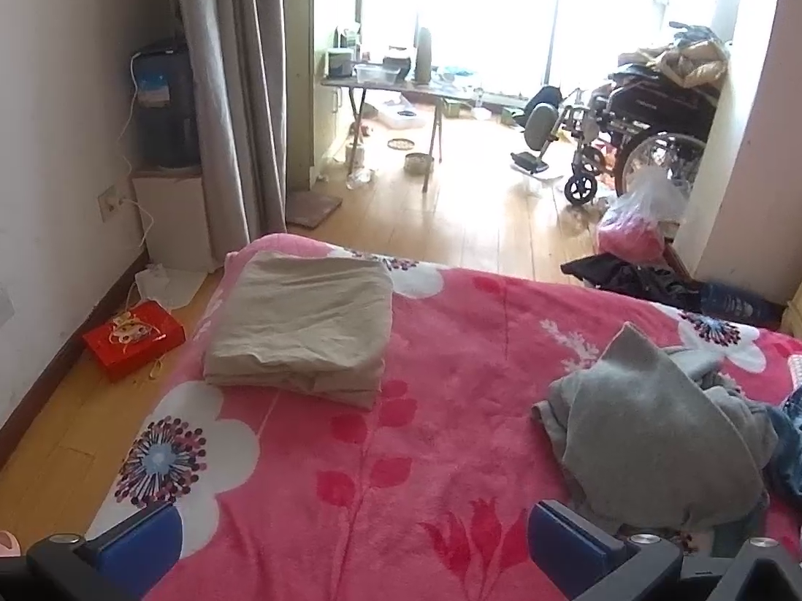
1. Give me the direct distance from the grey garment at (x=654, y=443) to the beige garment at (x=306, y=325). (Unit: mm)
456 mm
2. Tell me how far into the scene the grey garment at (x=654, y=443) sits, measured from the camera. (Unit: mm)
530 mm
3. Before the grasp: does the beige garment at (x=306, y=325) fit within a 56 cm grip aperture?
yep
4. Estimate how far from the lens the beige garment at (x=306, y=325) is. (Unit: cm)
70.9 cm
